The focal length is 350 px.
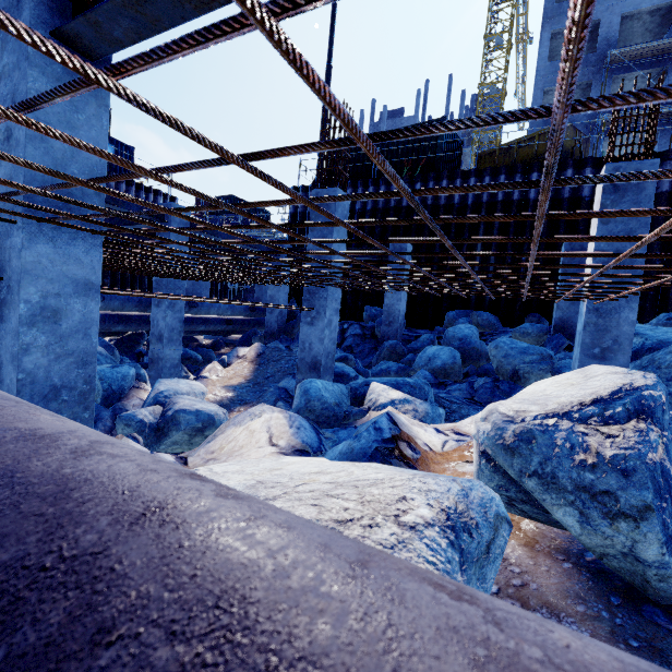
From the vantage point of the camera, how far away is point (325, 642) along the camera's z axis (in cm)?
34

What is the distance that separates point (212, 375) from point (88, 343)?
766cm

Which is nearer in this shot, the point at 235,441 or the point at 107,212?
the point at 107,212

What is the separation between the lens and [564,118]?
74 cm

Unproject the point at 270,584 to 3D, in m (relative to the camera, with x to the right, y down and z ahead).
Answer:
(-0.08, 0.29, 0.41)

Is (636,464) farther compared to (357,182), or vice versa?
(357,182)

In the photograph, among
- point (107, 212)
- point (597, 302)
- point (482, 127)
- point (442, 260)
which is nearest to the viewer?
point (482, 127)

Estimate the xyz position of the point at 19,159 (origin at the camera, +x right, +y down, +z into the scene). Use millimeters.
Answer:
(-1237, -688, 1364)

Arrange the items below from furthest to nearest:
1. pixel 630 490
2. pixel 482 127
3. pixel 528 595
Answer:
pixel 528 595 → pixel 630 490 → pixel 482 127

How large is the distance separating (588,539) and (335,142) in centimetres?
186

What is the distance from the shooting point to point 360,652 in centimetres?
34

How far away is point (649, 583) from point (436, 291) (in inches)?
204

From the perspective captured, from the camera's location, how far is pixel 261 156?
3.89 ft

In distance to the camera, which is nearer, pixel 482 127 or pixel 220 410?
pixel 482 127

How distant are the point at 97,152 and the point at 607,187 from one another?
6287 mm

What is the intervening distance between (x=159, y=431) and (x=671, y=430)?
5685mm

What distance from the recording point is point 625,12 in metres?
22.9

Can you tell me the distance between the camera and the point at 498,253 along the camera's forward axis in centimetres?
246

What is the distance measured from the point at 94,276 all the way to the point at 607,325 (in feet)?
21.2

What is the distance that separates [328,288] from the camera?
7.21 m

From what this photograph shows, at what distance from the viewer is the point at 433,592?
0.43m

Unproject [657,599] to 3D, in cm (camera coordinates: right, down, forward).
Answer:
(131, 107, 142)

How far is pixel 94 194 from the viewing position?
3.19 metres
